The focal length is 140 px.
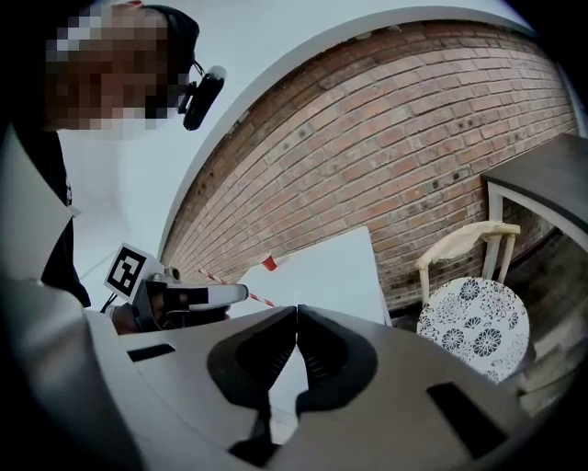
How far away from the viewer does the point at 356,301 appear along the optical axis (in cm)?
30.0

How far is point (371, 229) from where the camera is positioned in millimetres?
591

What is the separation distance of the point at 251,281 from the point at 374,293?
2.244 ft

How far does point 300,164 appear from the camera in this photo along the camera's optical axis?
55.3cm

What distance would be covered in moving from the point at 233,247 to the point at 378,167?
98.9 cm

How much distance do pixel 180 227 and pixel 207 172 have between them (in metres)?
0.755

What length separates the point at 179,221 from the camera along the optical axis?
1.065 metres

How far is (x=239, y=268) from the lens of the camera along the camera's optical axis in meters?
1.060

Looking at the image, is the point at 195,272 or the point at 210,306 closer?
the point at 210,306

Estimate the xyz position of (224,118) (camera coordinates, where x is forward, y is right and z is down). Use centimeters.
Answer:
(42.4, -29.5, -48.6)

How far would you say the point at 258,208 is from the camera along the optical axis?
729 millimetres

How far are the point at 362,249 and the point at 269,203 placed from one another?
49.0cm

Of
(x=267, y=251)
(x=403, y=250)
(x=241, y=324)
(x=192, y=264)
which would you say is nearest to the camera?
(x=241, y=324)

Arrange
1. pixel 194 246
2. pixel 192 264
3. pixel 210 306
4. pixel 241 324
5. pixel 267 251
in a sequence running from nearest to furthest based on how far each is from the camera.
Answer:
1. pixel 241 324
2. pixel 210 306
3. pixel 267 251
4. pixel 194 246
5. pixel 192 264

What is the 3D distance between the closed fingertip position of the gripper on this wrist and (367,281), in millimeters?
301

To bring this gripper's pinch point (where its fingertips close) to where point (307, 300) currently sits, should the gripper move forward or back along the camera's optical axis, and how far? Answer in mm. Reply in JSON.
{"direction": "forward", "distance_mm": 301}

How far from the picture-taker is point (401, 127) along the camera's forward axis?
0.359m

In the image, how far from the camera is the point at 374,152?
441mm

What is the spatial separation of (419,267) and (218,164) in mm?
1020

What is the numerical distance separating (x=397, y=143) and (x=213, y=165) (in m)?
0.912

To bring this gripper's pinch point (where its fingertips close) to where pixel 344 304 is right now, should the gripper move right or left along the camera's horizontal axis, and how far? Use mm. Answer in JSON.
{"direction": "right", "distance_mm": 126}

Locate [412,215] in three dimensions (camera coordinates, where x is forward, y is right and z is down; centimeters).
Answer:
(49.7, 50.6, -9.3)

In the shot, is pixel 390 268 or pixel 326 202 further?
pixel 390 268

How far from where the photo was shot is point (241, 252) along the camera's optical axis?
957mm

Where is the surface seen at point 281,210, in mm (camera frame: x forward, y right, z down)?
(691, -78, -136)

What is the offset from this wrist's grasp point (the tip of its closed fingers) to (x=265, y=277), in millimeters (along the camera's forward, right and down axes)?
(611, -159, 164)

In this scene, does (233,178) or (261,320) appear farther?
(233,178)
